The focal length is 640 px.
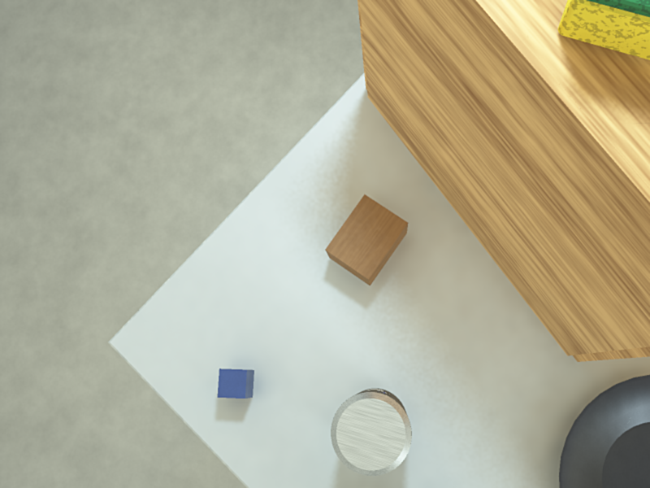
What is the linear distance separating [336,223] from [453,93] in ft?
0.701

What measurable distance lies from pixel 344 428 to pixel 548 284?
18.1cm

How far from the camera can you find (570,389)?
538 mm

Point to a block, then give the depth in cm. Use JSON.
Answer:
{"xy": [367, 239], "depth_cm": 53.9}

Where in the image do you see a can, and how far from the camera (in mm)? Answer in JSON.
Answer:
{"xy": [371, 432], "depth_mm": 418}

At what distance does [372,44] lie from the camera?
488 mm

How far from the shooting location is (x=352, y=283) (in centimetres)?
57.4

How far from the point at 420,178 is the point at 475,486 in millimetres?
268

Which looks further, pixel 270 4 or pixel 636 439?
pixel 270 4

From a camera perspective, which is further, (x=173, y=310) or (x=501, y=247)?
(x=173, y=310)

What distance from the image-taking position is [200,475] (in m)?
1.254

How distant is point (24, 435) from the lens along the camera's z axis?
130.4 centimetres

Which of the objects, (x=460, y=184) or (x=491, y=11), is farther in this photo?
(x=460, y=184)

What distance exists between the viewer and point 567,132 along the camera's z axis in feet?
0.978

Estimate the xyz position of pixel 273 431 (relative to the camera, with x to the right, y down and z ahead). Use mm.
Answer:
(-44, 161, 555)

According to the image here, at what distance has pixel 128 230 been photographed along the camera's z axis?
1.369 m

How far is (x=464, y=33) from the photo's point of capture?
0.332 m

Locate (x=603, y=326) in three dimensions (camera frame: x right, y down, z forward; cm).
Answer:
(18.1, 5.4, 41.9)

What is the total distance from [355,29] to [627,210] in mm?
1206
